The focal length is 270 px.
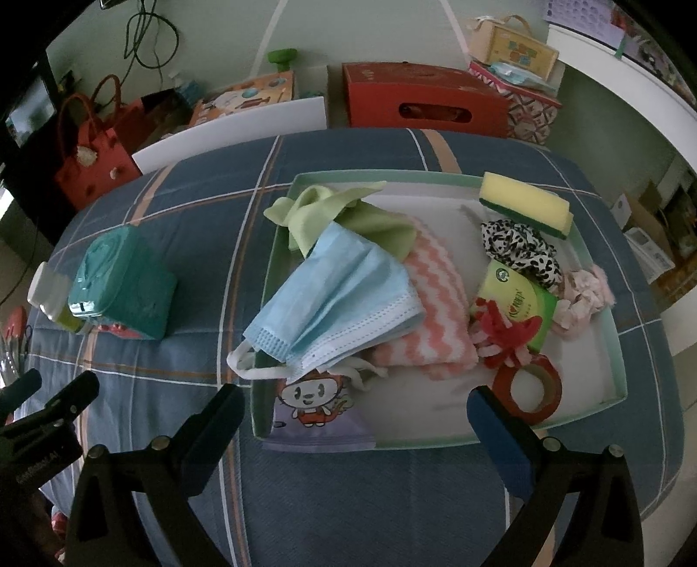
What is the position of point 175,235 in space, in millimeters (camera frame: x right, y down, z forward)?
(-208, -84, 257)

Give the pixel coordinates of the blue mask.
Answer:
(343,297)

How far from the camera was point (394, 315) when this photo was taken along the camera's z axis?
13.7cm

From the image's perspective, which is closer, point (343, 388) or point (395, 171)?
point (343, 388)

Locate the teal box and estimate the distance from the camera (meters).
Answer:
[126, 284], 0.149 meters

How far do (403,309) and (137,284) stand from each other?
0.200m

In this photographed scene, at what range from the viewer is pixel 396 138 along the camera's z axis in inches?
12.77

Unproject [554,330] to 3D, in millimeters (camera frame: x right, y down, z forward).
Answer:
(171, 20, 179)

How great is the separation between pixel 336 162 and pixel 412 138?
0.420 feet

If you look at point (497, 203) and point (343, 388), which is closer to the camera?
point (343, 388)

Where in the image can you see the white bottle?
[47, 292]

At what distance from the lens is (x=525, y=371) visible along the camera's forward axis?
173 mm

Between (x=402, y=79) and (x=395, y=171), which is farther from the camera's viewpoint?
(x=402, y=79)

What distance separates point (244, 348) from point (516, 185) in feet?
0.746

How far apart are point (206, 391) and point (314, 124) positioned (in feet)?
1.403

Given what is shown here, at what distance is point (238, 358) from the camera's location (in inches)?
6.20

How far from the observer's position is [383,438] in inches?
6.37

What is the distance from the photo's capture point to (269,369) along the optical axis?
148mm

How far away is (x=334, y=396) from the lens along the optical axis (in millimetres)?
135

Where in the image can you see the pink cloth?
[429,305]

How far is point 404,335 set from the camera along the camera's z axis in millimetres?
153

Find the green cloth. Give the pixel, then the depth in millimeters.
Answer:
[348,217], 169 millimeters
